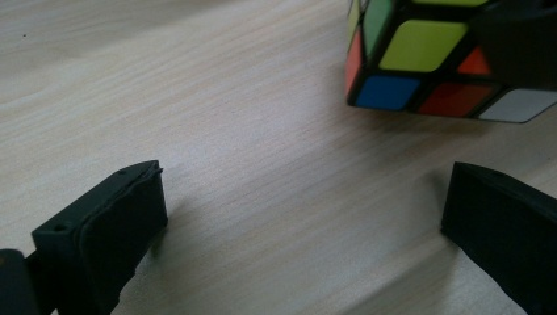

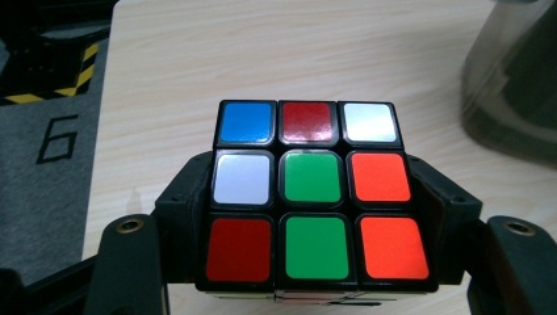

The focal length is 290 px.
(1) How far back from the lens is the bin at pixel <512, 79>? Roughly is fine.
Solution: Estimated at 0.18 meters.
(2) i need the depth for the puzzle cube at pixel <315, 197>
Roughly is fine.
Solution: It's 0.08 meters away.
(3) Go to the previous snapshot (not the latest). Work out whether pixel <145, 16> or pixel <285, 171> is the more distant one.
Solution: Pixel <145, 16> lies farther out.
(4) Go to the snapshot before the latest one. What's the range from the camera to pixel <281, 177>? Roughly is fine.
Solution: I'd estimate 0.10 meters.
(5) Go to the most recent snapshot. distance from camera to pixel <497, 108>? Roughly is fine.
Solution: Approximately 0.20 meters.
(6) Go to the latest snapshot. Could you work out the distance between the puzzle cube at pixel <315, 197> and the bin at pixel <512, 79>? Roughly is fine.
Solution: Best guess: 0.19 meters.
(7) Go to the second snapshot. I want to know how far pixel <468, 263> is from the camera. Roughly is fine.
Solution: I'd say 0.07 meters.
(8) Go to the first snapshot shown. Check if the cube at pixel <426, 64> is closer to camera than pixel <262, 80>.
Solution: yes
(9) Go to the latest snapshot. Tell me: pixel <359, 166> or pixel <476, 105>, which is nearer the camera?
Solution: That's pixel <359, 166>.
